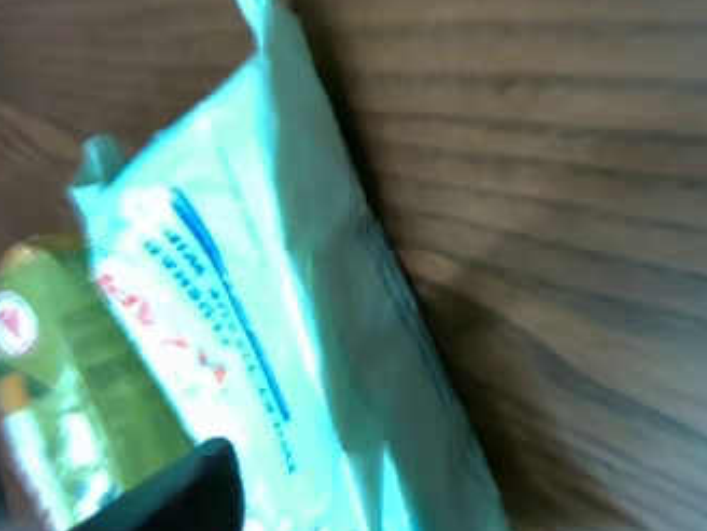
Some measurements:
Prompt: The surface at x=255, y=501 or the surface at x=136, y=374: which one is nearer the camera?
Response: Looking at the surface at x=255, y=501 and the surface at x=136, y=374, what sits nearer the lens is the surface at x=255, y=501.

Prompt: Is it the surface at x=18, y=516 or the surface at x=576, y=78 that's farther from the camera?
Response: Checking the surface at x=18, y=516 against the surface at x=576, y=78, the farther from the camera turns out to be the surface at x=18, y=516.

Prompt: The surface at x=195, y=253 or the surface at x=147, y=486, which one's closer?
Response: For the surface at x=147, y=486 versus the surface at x=195, y=253, closer to the camera is the surface at x=147, y=486.

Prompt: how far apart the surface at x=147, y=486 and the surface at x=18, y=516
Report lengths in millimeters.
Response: The vector from the surface at x=147, y=486 to the surface at x=18, y=516 has a length of 395 mm.

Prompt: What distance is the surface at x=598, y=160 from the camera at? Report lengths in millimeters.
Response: The depth of the surface at x=598, y=160 is 98 mm.

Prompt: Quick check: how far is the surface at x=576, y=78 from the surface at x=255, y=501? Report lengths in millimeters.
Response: The estimated distance from the surface at x=255, y=501 to the surface at x=576, y=78 is 100 mm.

